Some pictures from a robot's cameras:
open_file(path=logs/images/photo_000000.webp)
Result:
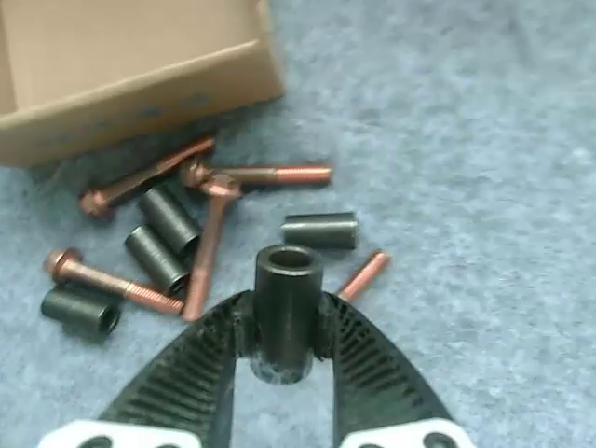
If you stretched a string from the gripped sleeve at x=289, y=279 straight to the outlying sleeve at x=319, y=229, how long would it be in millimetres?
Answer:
Best guess: 92 millimetres.
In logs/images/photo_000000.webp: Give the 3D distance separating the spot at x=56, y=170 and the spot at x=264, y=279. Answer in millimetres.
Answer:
Looks like 182 millimetres.
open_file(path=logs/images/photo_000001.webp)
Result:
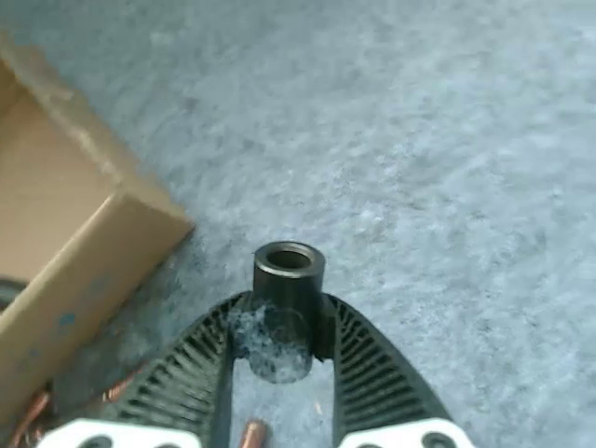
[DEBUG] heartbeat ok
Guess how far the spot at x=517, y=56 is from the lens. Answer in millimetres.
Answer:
That's 166 millimetres.
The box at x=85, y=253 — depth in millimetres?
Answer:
Approximately 163 millimetres.
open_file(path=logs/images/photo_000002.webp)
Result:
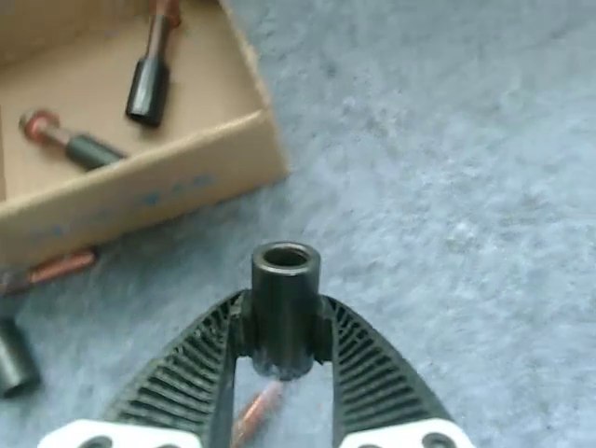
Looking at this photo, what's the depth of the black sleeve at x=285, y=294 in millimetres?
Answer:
The depth is 103 millimetres.
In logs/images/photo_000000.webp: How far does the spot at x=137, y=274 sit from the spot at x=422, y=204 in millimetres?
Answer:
It's about 151 millimetres.
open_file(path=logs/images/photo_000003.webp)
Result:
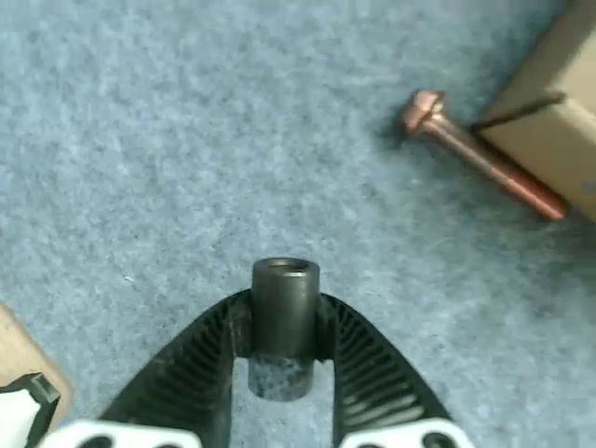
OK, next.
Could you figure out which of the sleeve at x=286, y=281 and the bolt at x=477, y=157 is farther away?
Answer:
The bolt, by depth.
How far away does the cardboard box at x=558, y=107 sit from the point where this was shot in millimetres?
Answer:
108 millimetres.
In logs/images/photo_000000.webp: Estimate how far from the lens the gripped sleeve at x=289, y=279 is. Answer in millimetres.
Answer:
Maybe 106 millimetres.
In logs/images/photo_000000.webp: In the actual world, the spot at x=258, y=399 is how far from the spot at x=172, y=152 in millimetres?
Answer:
Straight line: 131 millimetres.
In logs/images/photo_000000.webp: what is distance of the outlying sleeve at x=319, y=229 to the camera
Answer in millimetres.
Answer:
Approximately 197 millimetres.
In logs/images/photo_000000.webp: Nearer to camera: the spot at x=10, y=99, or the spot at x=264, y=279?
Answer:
Pretty sure it's the spot at x=264, y=279.
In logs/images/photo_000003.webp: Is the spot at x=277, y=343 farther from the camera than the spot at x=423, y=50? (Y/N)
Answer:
N
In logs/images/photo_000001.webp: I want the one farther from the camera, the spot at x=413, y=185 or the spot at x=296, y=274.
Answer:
That would be the spot at x=413, y=185.
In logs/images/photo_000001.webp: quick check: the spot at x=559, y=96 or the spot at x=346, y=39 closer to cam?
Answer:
Going with the spot at x=559, y=96.
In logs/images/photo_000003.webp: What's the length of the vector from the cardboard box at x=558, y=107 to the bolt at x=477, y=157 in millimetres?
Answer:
Best guess: 48 millimetres.
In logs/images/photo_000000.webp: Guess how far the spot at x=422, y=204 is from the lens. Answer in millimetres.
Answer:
Maybe 201 millimetres.
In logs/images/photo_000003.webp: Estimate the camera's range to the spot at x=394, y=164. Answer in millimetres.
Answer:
Its depth is about 163 millimetres.
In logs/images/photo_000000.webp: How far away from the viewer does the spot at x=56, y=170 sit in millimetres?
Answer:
It's about 232 millimetres away.
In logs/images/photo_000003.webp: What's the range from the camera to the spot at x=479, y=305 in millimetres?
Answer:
Approximately 166 millimetres.
